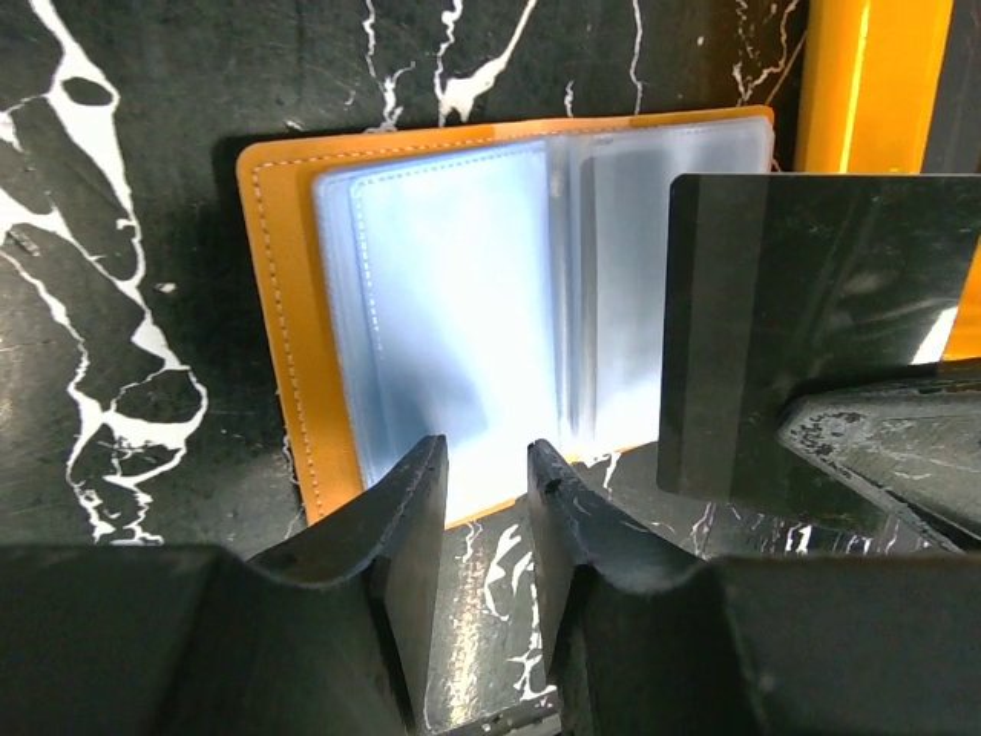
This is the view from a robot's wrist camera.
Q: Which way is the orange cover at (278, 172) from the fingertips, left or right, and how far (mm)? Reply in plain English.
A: Approximately 43 mm to the left.
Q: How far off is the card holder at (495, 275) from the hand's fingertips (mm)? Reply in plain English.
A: 44 mm from the fingertips.
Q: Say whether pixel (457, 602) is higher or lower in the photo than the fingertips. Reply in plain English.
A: In the photo, pixel (457, 602) appears lower than the fingertips.
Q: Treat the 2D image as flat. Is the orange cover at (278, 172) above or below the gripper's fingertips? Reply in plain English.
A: The orange cover at (278, 172) appears above the gripper's fingertips in the 2D image.
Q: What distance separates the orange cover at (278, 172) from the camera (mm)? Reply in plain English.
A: Roughly 124 mm.
